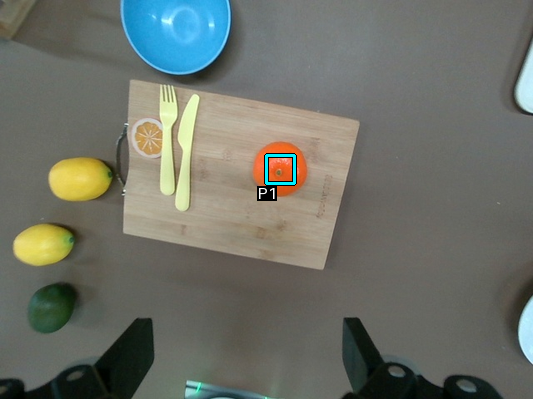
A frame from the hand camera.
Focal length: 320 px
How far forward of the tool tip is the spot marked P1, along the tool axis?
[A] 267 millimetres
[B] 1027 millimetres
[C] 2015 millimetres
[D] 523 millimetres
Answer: A
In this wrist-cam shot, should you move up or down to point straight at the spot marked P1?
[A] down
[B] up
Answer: B
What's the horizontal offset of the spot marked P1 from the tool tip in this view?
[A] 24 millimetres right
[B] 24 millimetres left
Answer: A
